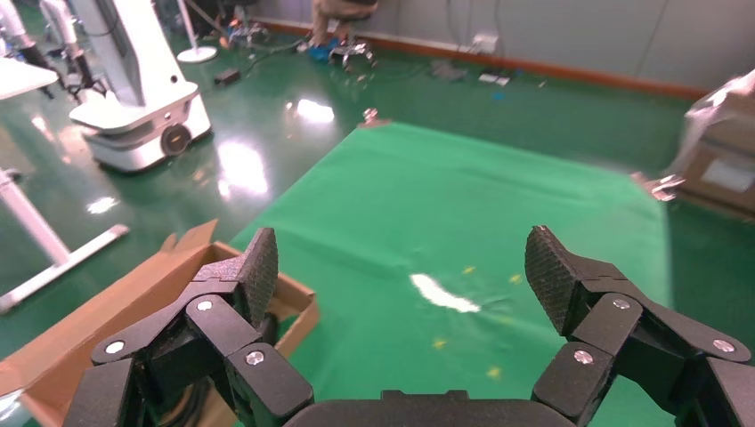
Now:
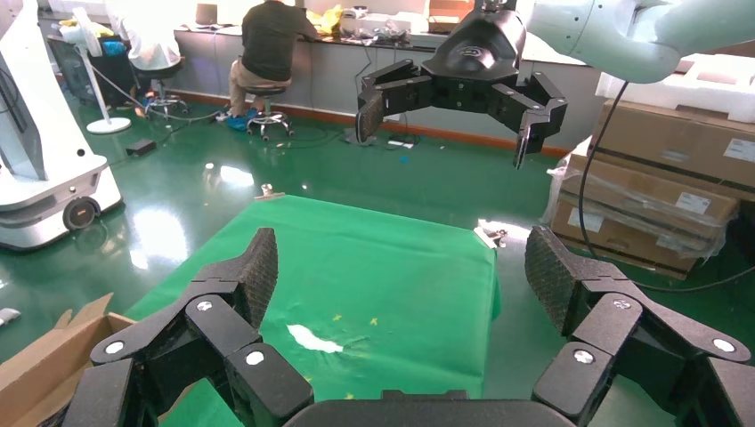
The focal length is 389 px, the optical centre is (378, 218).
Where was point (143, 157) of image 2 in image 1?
[229, 87]
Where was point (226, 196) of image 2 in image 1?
[308, 129]
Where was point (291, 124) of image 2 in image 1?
[374, 56]
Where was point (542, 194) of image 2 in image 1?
[667, 141]
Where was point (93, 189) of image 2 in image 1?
[186, 117]
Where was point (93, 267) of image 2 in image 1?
[186, 193]
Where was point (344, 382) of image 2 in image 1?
[485, 350]
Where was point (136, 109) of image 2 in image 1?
[221, 39]
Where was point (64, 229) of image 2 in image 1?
[161, 154]
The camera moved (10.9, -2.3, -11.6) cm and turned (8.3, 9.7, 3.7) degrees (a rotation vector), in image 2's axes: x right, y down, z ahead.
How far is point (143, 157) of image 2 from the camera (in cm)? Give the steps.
In image 1: (229, 87)
Lens distortion: small
Corrected for the turn = (229, 87) rotated by (-8.3, -9.7, -3.7) degrees = (148, 151)
Disparity in y = 151 − 157 = -6 px, too small to triangulate
Estimated depth ≈ 266.8 cm
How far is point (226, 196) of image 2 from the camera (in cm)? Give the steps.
In image 1: (308, 129)
Lens distortion: small
Corrected for the turn = (308, 129) rotated by (-8.3, -9.7, -3.7) degrees = (235, 191)
Disparity in x = 235 − 226 = 9 px, too small to triangulate
Estimated depth ≈ 231.3 cm
